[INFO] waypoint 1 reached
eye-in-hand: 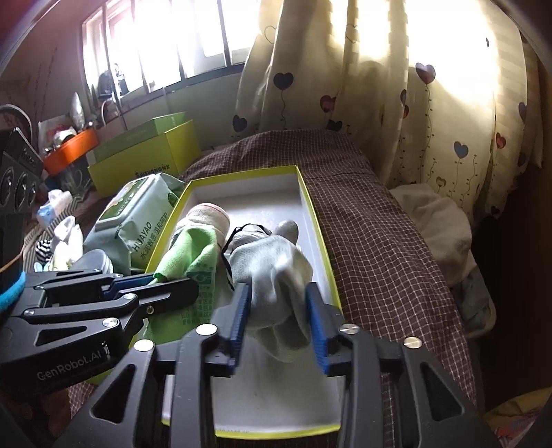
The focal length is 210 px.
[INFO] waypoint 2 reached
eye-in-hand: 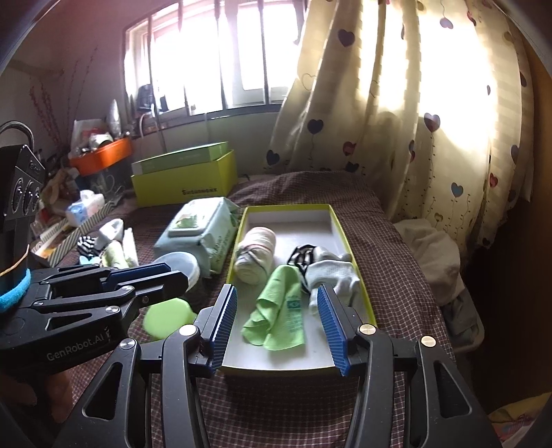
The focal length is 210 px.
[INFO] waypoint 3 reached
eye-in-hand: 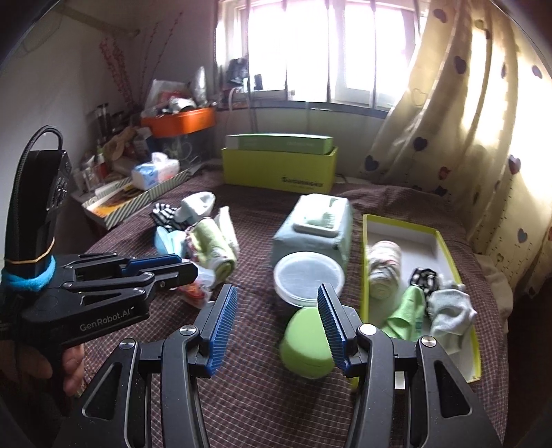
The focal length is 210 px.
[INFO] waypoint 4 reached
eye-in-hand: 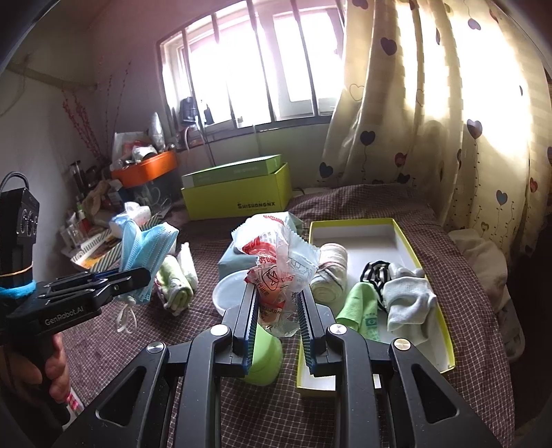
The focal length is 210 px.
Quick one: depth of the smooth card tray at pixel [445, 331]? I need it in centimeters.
About 14.9 cm
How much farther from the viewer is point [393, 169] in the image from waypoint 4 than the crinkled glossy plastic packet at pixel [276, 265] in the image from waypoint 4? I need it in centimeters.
About 42.5 cm
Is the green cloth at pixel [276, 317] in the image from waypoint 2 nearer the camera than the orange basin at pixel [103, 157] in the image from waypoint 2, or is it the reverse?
The green cloth
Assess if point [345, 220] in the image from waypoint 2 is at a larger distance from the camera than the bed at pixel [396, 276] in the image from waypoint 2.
Yes
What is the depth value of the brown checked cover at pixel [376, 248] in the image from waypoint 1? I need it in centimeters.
About 19.3 cm
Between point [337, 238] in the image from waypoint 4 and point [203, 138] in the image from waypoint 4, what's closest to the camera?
Point [337, 238] in the image from waypoint 4
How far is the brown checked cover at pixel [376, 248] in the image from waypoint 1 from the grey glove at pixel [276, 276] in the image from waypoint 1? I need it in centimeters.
About 12.9 cm
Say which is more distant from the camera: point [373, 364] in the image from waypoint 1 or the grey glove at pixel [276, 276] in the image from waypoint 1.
The grey glove at pixel [276, 276] in the image from waypoint 1
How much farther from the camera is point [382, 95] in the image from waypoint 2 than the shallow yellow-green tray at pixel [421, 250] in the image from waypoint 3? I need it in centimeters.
13.3 cm
